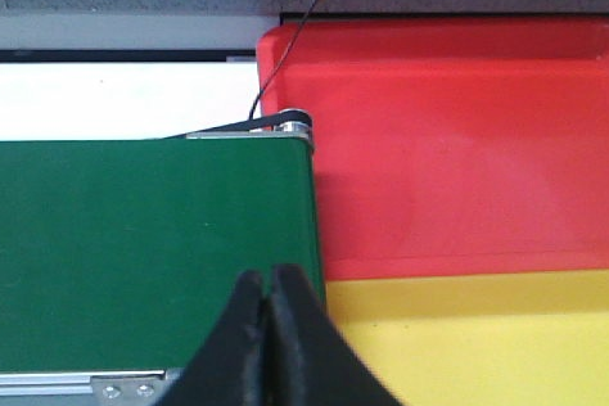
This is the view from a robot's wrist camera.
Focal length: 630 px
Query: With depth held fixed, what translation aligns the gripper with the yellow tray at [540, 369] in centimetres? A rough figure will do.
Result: Depth aside, aligning with the yellow tray at [540, 369] needs a move of 15 cm to the right and 17 cm down.
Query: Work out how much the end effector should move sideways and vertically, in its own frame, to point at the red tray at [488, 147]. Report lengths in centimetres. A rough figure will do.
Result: In gripper coordinates, pointing the fingers straight at the red tray at [488, 147] calls for a shift of 17 cm to the right and 10 cm down.
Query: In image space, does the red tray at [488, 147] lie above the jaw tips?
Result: Yes.
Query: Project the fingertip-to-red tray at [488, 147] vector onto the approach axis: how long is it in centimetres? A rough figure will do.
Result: Projected onto the approach axis, the distance from the fingertips to the red tray at [488, 147] comes to 35 cm.
